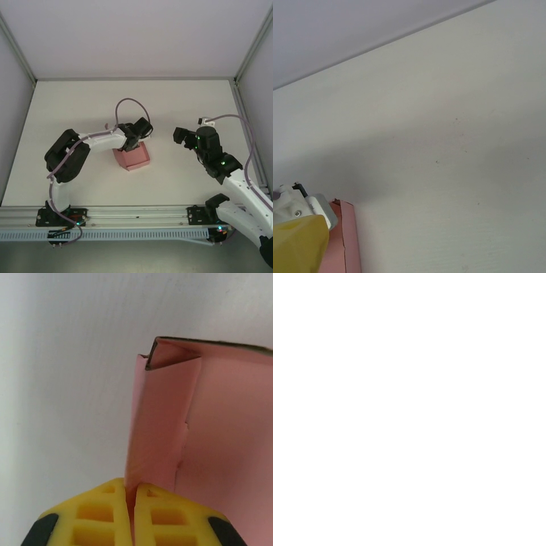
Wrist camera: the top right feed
What forward advance puts the fingertips level with the paper box at pixel [345, 239]? About 0.127 metres.
Should you shift left or right to be lined up with the paper box at pixel [345, 239]? Left.
